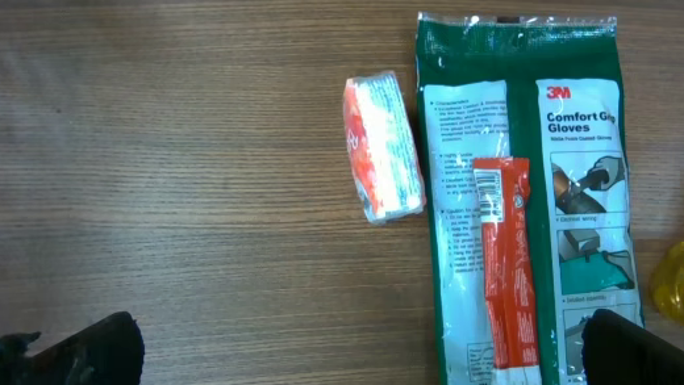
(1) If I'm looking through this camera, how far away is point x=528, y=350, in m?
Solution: roughly 0.242 m
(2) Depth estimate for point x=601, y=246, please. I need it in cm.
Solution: roughly 24.9 cm
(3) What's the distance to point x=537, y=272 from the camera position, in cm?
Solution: roughly 24.6 cm
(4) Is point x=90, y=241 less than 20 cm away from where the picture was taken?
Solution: nope
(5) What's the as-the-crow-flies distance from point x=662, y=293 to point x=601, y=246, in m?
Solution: roughly 0.056 m
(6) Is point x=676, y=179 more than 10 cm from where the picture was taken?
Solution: yep
